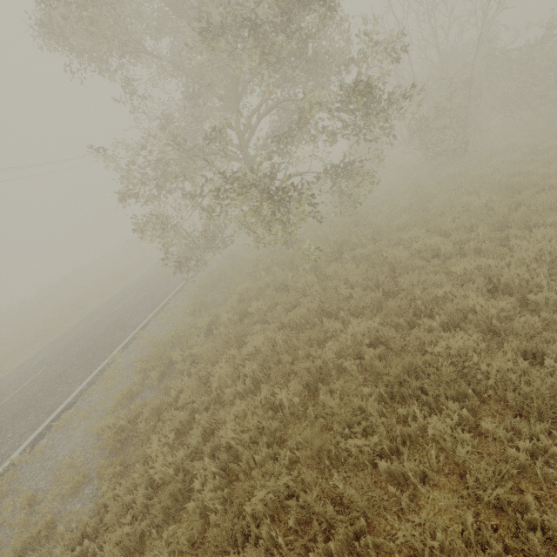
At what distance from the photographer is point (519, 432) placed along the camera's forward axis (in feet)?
11.7

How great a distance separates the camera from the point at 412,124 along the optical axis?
14.1m

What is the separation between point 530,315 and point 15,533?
9766 mm

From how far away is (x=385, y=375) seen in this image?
15.6ft

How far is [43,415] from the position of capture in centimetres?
800

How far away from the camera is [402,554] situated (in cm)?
296

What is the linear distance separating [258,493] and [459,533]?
2302 millimetres

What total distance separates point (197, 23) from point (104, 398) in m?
11.1

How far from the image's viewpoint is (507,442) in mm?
3549

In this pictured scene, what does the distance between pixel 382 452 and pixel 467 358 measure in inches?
82.7

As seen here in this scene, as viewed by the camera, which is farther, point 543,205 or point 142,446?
point 543,205

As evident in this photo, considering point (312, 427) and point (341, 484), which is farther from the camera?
point (312, 427)

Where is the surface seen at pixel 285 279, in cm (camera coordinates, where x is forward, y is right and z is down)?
(1011, 24, 5)

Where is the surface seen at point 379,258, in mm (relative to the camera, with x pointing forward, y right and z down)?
(8297, 3021, -609)

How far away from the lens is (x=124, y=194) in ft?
31.0

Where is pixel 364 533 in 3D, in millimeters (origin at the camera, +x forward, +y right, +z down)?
(3229, 994, 2951)

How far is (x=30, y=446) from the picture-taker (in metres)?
7.05

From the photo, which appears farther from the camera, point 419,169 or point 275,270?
point 419,169

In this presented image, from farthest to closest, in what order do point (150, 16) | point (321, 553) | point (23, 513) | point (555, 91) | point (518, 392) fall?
point (555, 91) → point (150, 16) → point (23, 513) → point (518, 392) → point (321, 553)

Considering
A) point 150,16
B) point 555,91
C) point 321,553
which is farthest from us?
point 555,91

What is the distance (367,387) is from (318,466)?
5.46 ft
